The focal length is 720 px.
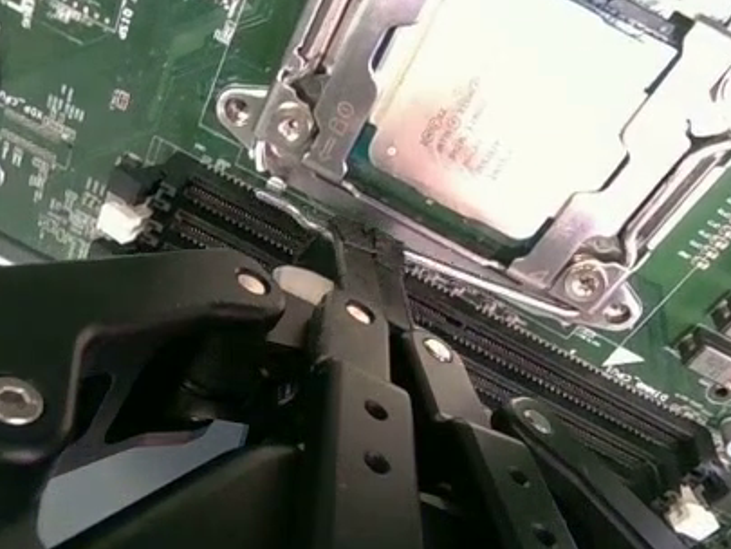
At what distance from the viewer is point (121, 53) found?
15.1cm

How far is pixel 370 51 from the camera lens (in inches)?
5.36

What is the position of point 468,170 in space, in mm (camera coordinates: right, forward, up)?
(20, 144, 20)

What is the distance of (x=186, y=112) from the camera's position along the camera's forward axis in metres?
0.156

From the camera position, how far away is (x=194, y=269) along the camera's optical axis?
10.5 centimetres

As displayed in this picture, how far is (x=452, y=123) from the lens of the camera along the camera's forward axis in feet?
0.458

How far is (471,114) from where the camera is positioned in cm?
13.8

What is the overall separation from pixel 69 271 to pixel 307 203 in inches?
3.04

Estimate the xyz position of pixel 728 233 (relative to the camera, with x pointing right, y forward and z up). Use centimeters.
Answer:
(7.2, 14.9, 0.8)

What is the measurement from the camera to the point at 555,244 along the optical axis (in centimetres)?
15.0

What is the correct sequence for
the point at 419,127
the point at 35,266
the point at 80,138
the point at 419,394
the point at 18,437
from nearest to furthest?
the point at 18,437 → the point at 35,266 → the point at 419,394 → the point at 419,127 → the point at 80,138

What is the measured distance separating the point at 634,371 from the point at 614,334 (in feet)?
0.037

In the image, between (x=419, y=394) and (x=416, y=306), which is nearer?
(x=419, y=394)

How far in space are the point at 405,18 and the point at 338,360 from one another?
66mm

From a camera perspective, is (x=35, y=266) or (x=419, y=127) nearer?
(x=35, y=266)

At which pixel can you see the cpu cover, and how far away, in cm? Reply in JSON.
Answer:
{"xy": [318, 49], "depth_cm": 13.8}

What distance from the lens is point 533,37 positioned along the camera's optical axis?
129 millimetres

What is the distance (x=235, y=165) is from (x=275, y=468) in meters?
0.093
